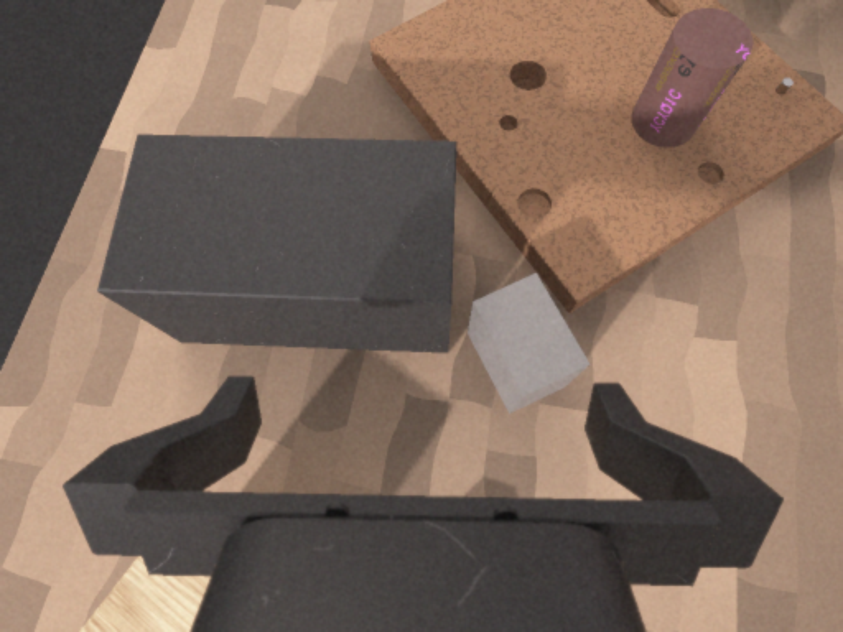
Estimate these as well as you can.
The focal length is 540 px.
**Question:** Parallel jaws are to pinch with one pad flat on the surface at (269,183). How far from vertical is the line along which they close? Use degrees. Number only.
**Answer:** 0

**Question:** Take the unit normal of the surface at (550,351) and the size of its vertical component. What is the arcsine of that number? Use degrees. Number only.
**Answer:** 90

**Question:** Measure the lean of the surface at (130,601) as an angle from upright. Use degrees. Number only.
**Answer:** 90

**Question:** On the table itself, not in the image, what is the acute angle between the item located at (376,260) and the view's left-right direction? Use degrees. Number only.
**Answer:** 3

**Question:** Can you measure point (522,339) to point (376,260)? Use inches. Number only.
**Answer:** 3

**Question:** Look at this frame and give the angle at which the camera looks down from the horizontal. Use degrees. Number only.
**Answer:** 71

